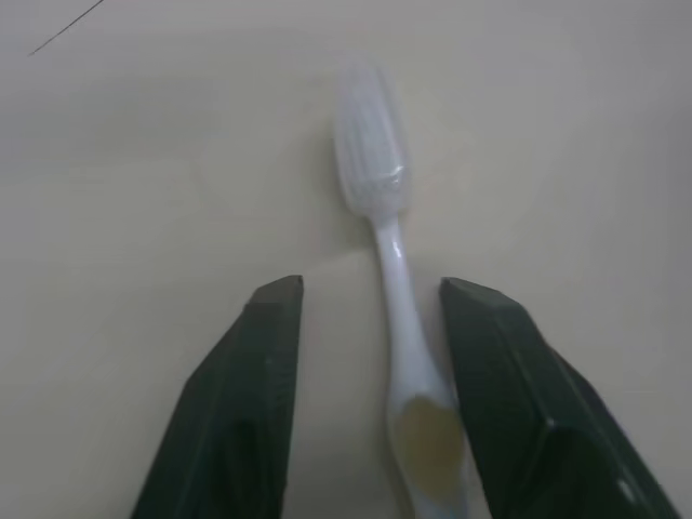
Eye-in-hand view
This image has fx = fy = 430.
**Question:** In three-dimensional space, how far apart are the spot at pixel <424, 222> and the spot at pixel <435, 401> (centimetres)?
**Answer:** 4.6 centimetres

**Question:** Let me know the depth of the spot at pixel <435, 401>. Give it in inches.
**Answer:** 3.4 inches

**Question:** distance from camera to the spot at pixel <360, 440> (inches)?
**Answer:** 3.6 inches

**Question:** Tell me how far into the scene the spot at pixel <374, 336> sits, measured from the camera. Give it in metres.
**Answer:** 0.100 metres

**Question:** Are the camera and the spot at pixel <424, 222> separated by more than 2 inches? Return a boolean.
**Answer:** true

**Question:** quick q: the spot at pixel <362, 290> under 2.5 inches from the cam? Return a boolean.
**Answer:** false

